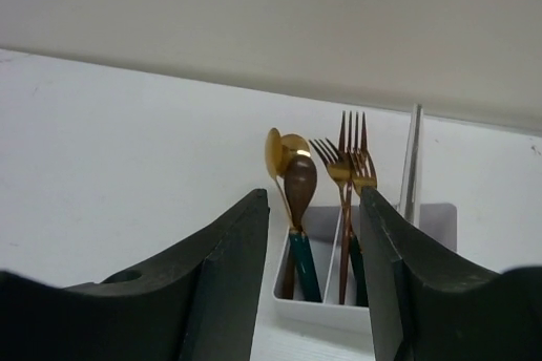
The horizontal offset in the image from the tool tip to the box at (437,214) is 10.1 cm to the right.
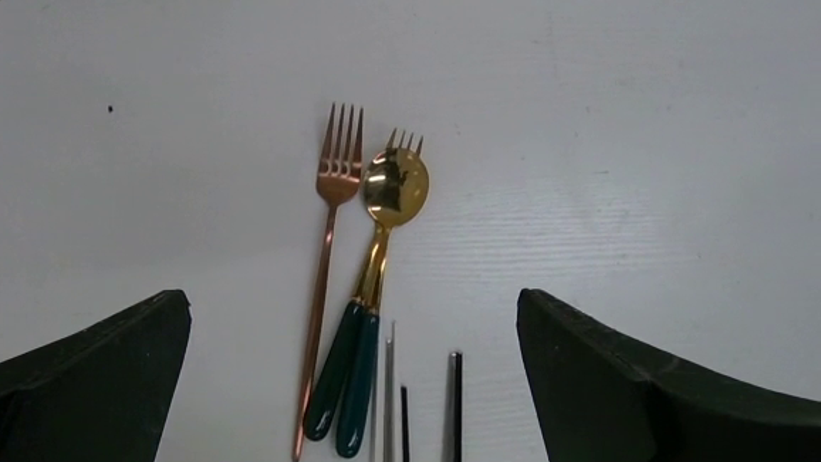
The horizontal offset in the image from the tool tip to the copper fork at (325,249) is 2.1 cm to the left.
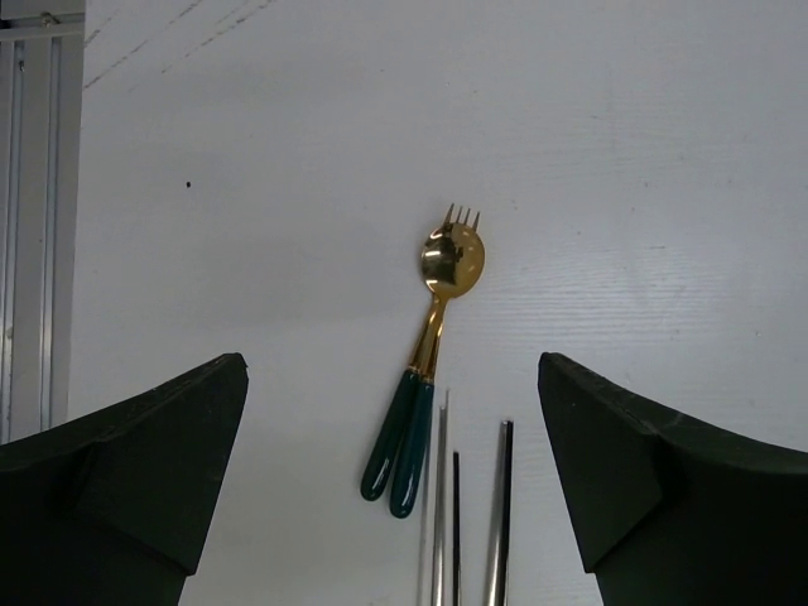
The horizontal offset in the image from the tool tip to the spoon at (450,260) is 3.3 cm to the right.
